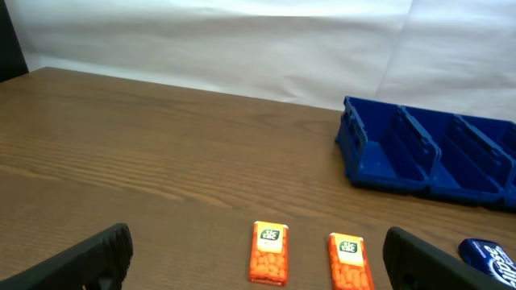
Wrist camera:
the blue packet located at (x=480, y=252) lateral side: right
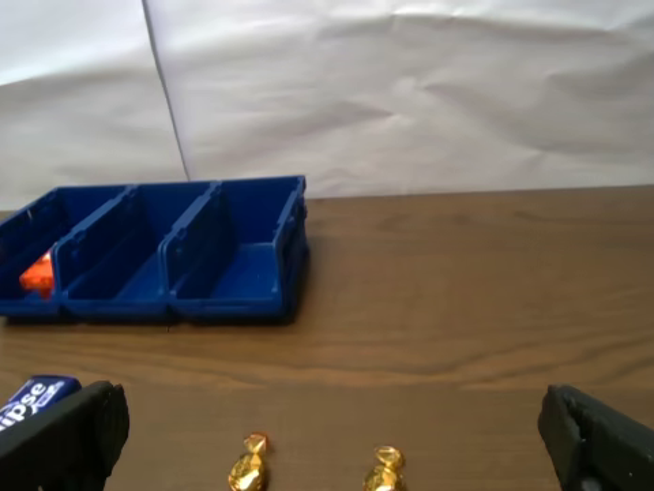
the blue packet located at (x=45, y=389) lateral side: left
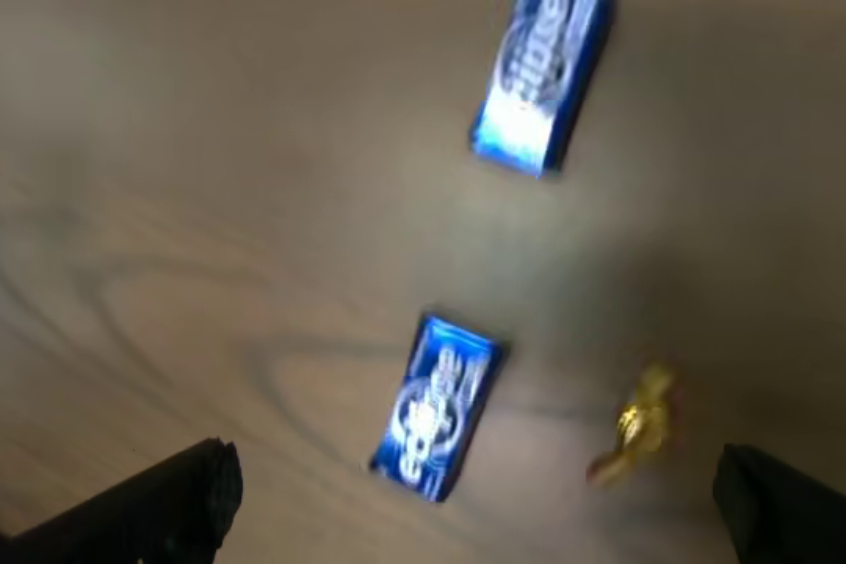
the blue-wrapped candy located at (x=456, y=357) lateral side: left
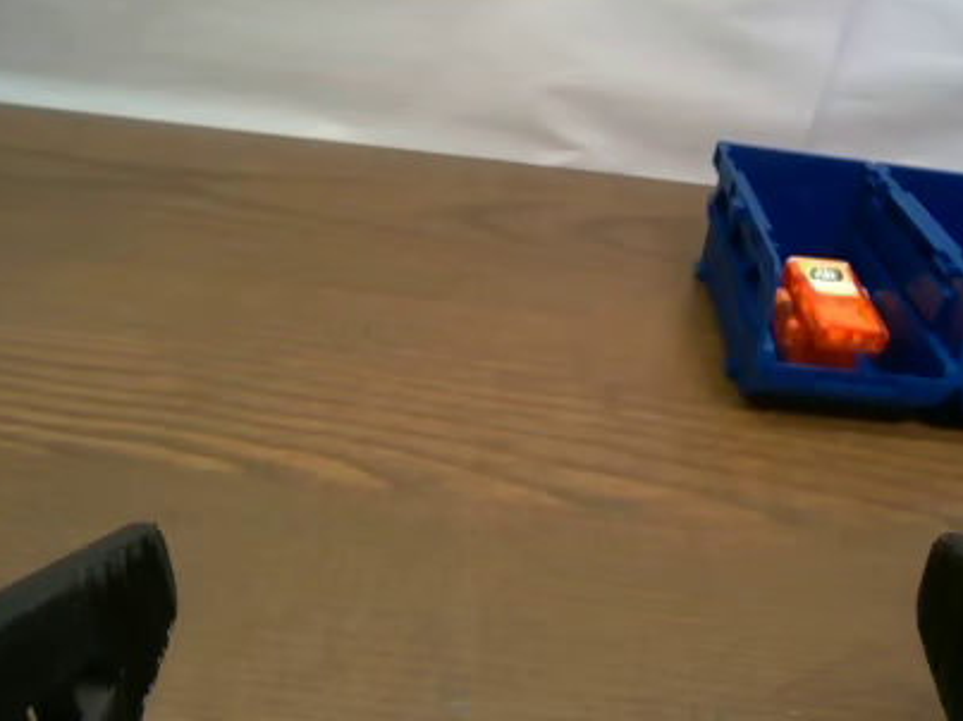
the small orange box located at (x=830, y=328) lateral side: right
